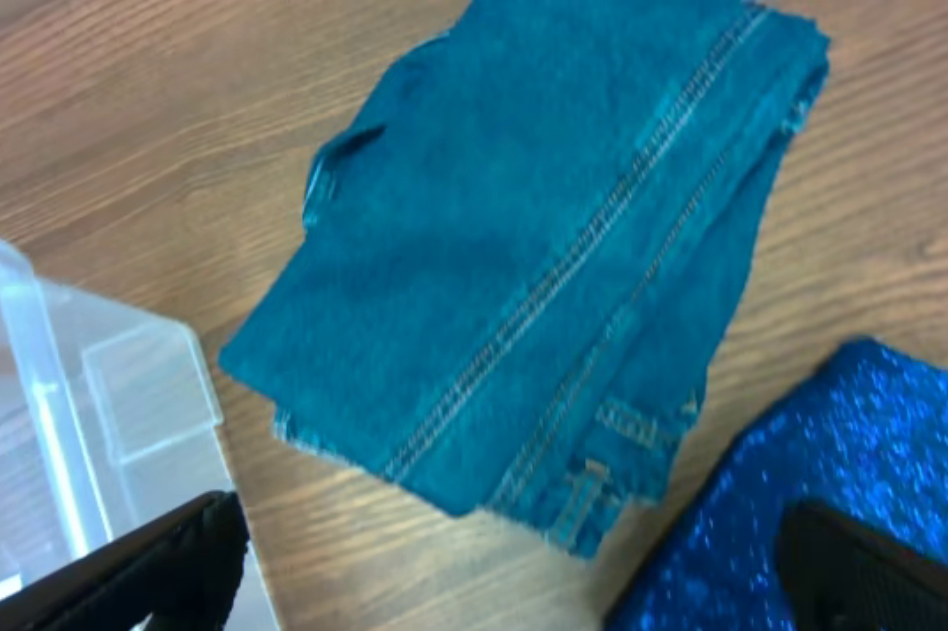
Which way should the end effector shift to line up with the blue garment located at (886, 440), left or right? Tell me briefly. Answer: I'm going with right.
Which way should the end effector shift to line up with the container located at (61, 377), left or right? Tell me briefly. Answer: I'm going with left.
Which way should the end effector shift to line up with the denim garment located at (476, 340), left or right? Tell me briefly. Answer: I'm going with left.
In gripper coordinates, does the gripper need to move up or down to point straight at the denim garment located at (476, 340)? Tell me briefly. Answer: It's down in the gripper's frame.
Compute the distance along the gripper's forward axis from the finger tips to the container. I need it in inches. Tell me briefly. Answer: 4.9 in more.
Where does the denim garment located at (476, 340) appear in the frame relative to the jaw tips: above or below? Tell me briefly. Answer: The denim garment located at (476, 340) appears above the jaw tips in the frame.
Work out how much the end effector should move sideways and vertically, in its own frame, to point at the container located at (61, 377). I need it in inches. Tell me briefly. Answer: Move the gripper 7.1 in left and 1.8 in down.
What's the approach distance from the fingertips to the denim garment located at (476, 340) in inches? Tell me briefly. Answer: 6.9 in forward.
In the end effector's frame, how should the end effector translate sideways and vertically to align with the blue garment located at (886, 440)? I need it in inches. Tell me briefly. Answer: The gripper should go 7.2 in right and 4.0 in down.
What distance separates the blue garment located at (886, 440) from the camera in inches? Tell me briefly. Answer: Maybe 11.0 in.
